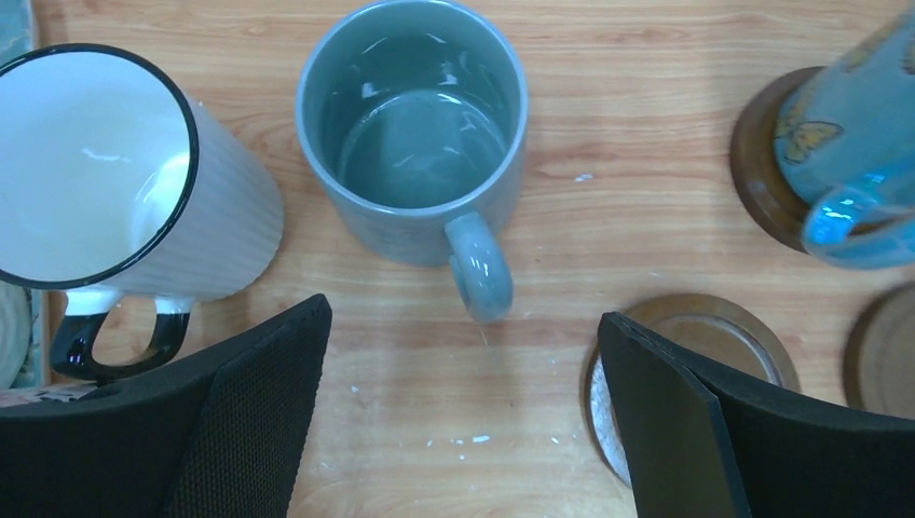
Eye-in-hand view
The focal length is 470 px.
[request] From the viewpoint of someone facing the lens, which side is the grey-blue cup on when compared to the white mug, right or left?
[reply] left
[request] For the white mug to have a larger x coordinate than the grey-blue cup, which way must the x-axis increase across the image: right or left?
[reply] left
